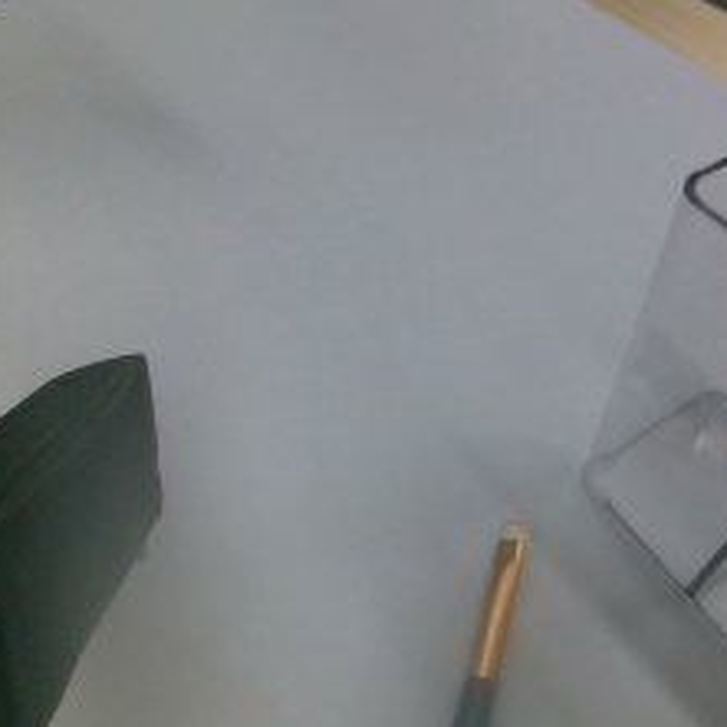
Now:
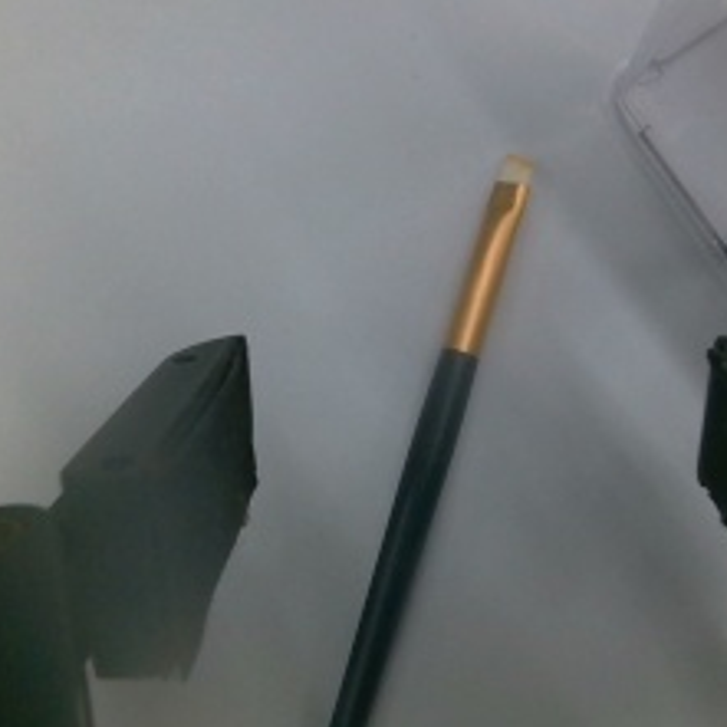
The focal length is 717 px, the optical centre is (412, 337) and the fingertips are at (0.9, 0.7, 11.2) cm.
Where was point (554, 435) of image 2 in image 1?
out of view
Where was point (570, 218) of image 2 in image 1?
[561, 568]
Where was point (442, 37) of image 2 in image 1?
[452, 435]
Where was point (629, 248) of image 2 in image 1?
[610, 592]
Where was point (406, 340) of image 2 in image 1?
[435, 670]
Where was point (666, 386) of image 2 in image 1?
[658, 714]
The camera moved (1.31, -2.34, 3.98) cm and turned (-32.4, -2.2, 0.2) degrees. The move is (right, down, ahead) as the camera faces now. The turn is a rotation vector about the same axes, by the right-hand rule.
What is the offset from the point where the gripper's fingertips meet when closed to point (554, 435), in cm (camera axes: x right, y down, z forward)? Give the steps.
Match in image 1: out of view, so can't triangulate
Depth ≈ 13.8 cm
Right of the camera = (x - centre x) * depth / focal length = (554 - 412) * 13.8 / 717 = 2.7 cm
Down from the camera = (y - centre y) * depth / focal length = (435 - 337) * 13.8 / 717 = 1.9 cm
From the fingertips = (right, down, depth) - fingertips = (2.7, 1.9, 13.8) - (0.9, 0.7, 11.2) = (1.8, 1.2, 2.6) cm
Between the fingers? no
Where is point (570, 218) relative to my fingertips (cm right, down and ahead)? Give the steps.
Match in image 1: (561, 568)
Lens distortion: small
Corrected for the turn = (561, 568) rotated by (32.4, 2.2, -0.2) degrees = (588, 151)
Parallax in y = 151 - 218 = -67 px
Pixels from centre = 151 - 337 = -186 px
Depth = (focal length * move down - pixels from centre * move ahead) / parallax = (717 * (-2.34) - (-186) * 3.98) / (-67) = (-1677.78 - (-740.28)) / (-67) = -937.5 / (-67) = 14.0 cm
Right of the camera = (x - centre x) * depth / focal length = (570 - 412) * 14.0 / 717 = 3.1 cm
Down from the camera = (y - centre y) * depth / focal length = (218 - 337) * 14.0 / 717 = -2.3 cm
From the fingertips = (right, down, depth) - fingertips = (3.1, -2.3, 14.0) - (0.9, 0.7, 11.2) = (2.2, -3.0, 2.8) cm
Between the fingers? no
